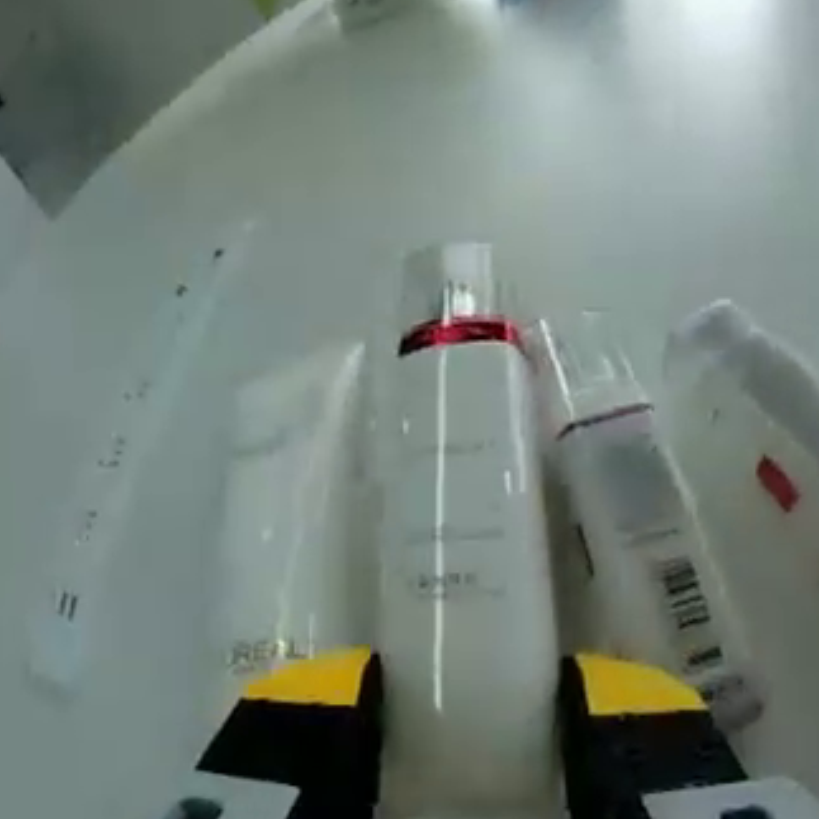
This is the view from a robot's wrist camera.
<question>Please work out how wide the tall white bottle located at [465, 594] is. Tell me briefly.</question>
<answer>About 3.4cm across.</answer>
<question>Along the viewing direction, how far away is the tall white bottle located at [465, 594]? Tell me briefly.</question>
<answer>About 10.1cm from the camera.</answer>
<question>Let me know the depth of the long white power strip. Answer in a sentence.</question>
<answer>The depth is 27.5cm.</answer>
